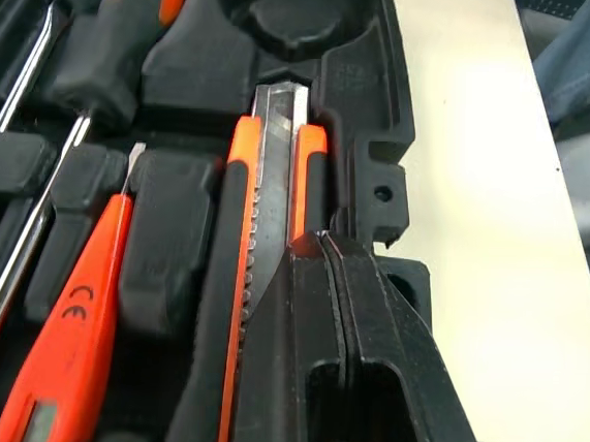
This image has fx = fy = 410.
From the look of it, the knife @ [269, 235] is 0.11 meters from the camera.
Pixel [438, 400] sits 0.05 meters from the camera.
The tester @ [66, 338] and the knife @ [269, 235] are 0.05 meters apart.
